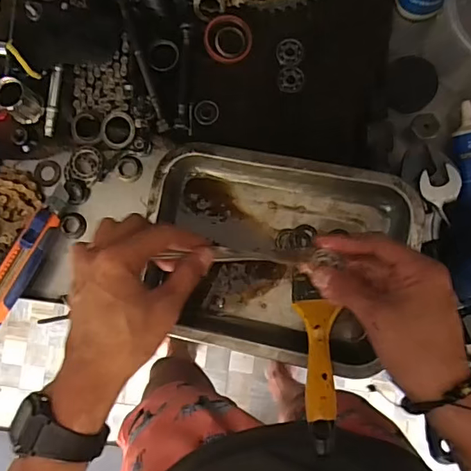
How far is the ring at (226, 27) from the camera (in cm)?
49.0
